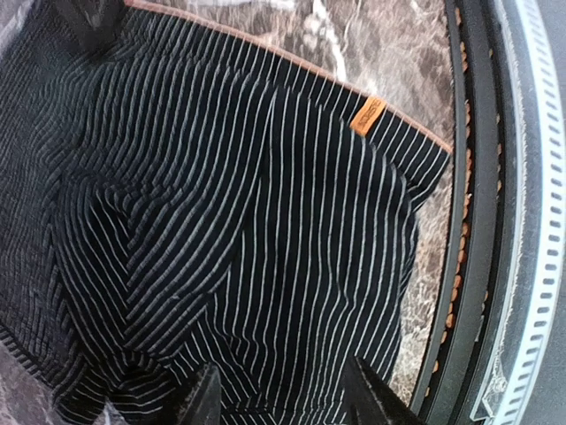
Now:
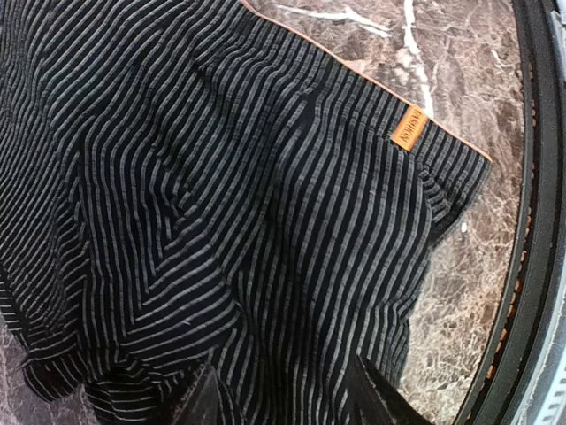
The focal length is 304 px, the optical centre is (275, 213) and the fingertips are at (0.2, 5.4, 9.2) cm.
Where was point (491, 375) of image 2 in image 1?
[452, 324]
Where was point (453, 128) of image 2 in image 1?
[369, 82]
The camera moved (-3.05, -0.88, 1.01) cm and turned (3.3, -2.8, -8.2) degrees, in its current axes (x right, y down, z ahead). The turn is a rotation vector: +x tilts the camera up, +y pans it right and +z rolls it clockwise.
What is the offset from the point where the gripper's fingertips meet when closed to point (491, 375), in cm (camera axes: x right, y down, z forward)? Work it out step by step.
Match in image 1: (452, 324)
Lens distortion: too large to triangulate
Depth ≈ 13.7 cm
Right of the camera ≈ 13.5 cm
Down from the camera ≈ 10.1 cm
From the fingertips = (right, down, depth) - fingertips = (13.5, 10.1, 13.7) - (0.2, 5.4, 9.2) = (13.3, 4.7, 4.5) cm
Between the fingers? no
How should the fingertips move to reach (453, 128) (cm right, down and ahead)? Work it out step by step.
Match in image 1: (369, 82)
Lens distortion: too large to triangulate
Depth ≈ 15.0 cm
Right of the camera ≈ 10.3 cm
Down from the camera ≈ -4.9 cm
From the fingertips = (right, down, depth) - fingertips = (10.3, -4.9, 15.0) - (0.2, 5.4, 9.2) = (10.1, -10.3, 5.8) cm
Between the fingers? no
